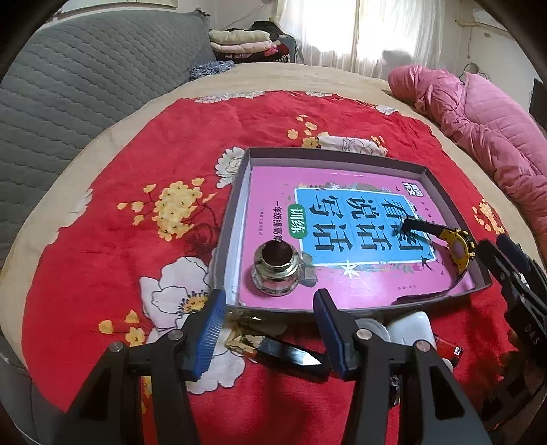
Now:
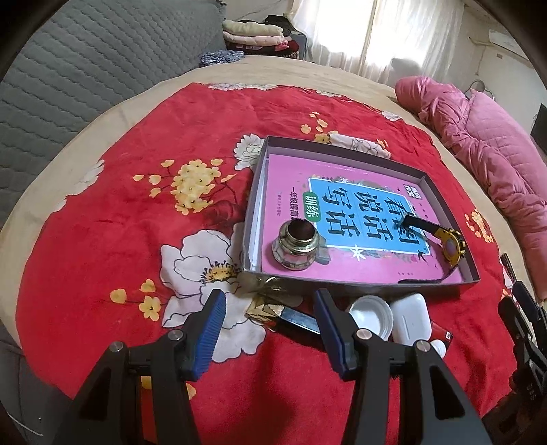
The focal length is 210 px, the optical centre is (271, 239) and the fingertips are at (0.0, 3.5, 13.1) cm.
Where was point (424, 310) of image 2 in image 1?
[427, 328]
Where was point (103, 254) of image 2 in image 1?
[91, 285]
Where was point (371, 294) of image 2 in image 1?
[364, 317]
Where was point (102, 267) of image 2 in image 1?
[90, 299]
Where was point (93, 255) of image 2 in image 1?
[82, 286]
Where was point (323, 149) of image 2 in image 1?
[311, 155]
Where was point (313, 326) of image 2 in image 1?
[294, 356]
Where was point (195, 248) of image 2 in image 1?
[173, 278]
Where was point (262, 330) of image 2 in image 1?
[241, 362]
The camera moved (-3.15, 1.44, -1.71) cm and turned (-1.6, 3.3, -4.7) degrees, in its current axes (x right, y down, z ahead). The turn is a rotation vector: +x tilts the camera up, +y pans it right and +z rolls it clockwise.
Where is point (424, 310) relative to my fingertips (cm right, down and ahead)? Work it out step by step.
In image 1: (427, 328)
Lens distortion: too large to triangulate
Depth: about 15.9 cm
Right of the camera: about 15.2 cm
Down from the camera: about 7.1 cm
From the fingertips = (right, down, depth) - fingertips = (15.2, 7.1, 15.9) - (0.0, 3.5, 13.1) = (15.2, 3.6, 2.8) cm
Between the fingers? no
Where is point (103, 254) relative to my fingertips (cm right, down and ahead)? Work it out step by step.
In image 1: (91, 285)
Lens distortion: too large to triangulate
Depth: about 16.8 cm
Right of the camera: about -17.6 cm
Down from the camera: about 1.6 cm
From the fingertips = (right, down, depth) - fingertips = (-17.6, 1.6, 16.8) - (0.0, 3.5, 13.1) = (-17.6, -1.9, 3.7) cm
Between the fingers? no
